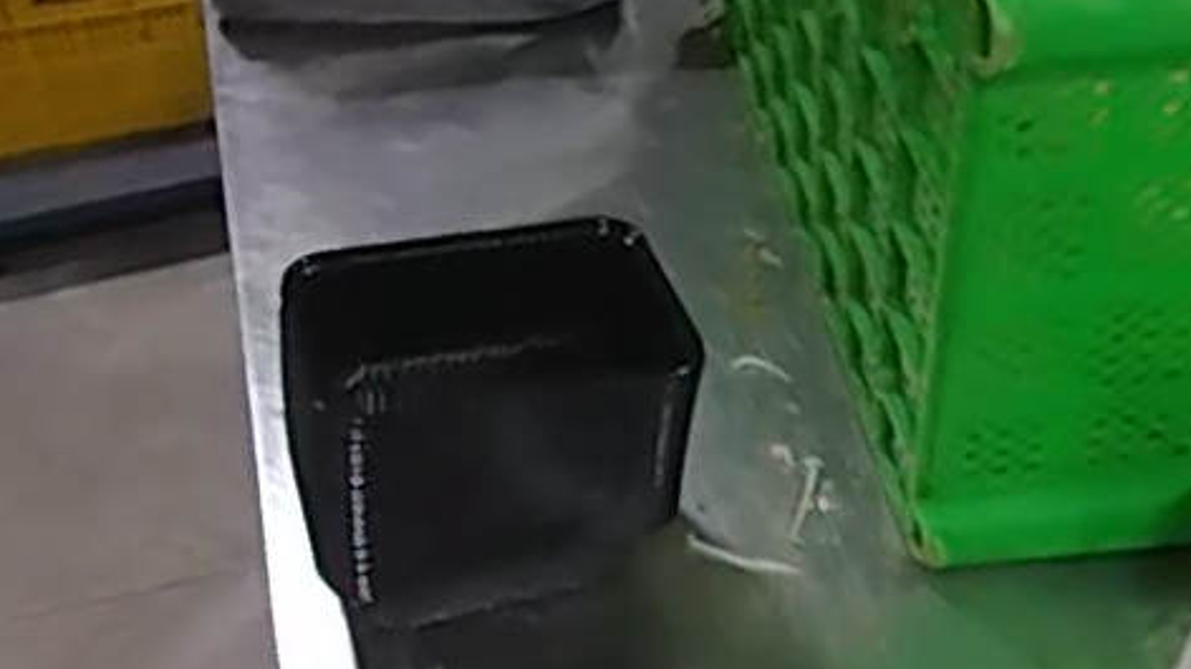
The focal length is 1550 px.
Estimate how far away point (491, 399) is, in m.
0.713
